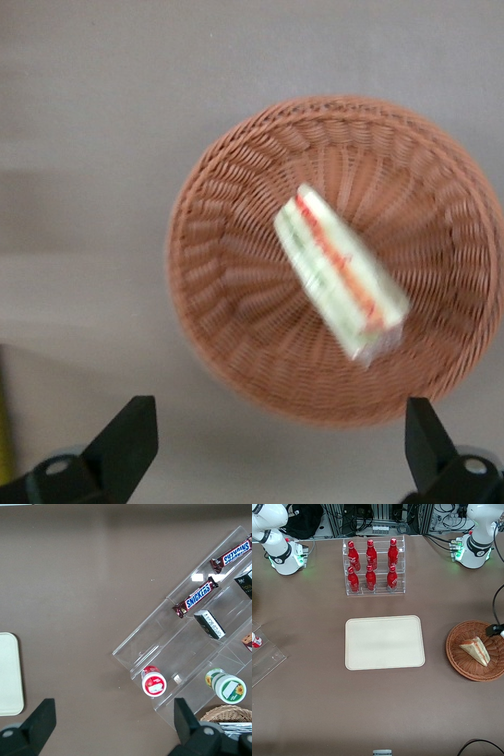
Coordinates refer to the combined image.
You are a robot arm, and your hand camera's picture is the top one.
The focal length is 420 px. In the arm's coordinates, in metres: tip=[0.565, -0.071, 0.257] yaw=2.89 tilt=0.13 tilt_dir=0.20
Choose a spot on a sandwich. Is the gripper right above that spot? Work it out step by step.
Sandwich: at (341, 274)
Where the gripper would land: (323, 291)
Gap right in the image ≈ 0.012 m
Gap up in the image ≈ 0.012 m
Image right, in the arm's axes = (cos(yaw), sin(yaw)) = (cos(2.89), sin(2.89)) = (-0.969, 0.249)
Image up, in the arm's axes = (-sin(yaw), cos(yaw)) = (-0.249, -0.969)
Move = gap right · image right + gap up · image up = 0.012 · (-0.969, 0.249) + 0.012 · (-0.249, -0.969) = (-0.015, -0.009) m
New position = tip + move = (0.565, -0.071) + (-0.015, -0.009) = (0.550, -0.080) m
Distance to move = √((-0.015)² + (-0.009)²) = 0.017 m
Lined up (within 0.02 m)? 0.017 < 0.02, so yes
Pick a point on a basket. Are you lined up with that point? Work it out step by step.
Basket: at (227, 328)
Where the gripper would land: (323, 291)
Gap right in the image ≈ -0.104 m
Gap up in the image ≈ -0.063 m
Image right, in the arm's axes = (cos(yaw), sin(yaw)) = (cos(2.89), sin(2.89)) = (-0.969, 0.249)
Image up, in the arm's axes = (-sin(yaw), cos(yaw)) = (-0.249, -0.969)
Move = gap right · image right + gap up · image up = -0.104 · (-0.969, 0.249) + (-0.063) · (-0.249, -0.969) = (0.116, 0.035) m
New position = tip + move = (0.565, -0.071) + (0.116, 0.035) = (0.681, -0.036) m
Distance to move = √(0.116² + 0.035²) = 0.121 m
Lined up (within 0.02 m)? 0.121 ≥ 0.02, so no
